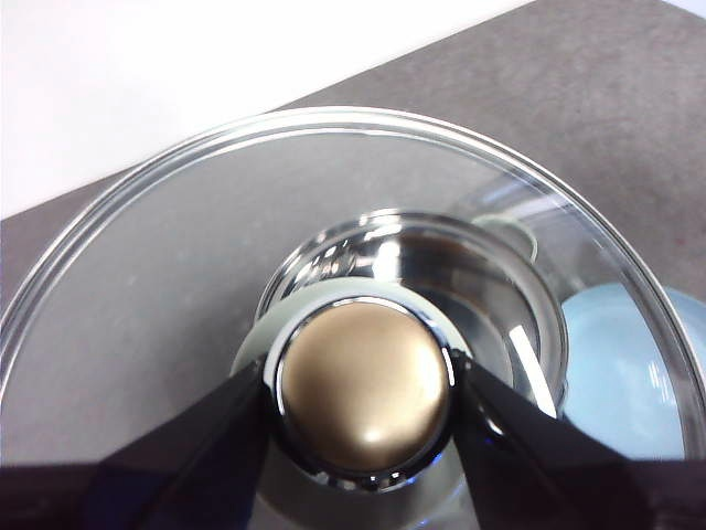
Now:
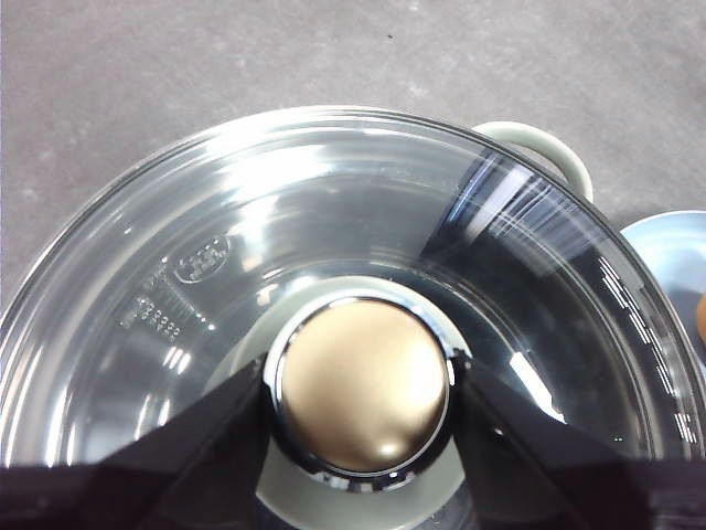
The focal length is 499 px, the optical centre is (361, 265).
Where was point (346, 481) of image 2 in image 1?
moved
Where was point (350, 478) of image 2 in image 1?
moved
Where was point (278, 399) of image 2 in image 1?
moved
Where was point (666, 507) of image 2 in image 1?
on the gripper
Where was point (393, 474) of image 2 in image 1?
moved
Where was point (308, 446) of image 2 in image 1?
moved
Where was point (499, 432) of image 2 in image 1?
on the gripper
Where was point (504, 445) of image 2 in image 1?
on the gripper
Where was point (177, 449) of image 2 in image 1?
on the gripper
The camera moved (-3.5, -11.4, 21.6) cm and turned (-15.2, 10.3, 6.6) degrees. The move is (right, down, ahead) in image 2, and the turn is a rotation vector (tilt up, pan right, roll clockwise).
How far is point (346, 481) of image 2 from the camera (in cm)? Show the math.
Match in image 1: it moved, so can't triangulate
Depth by eye ≈ 10.6 cm
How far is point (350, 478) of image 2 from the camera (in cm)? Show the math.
Match in image 1: it moved, so can't triangulate
Depth by eye ≈ 10.6 cm
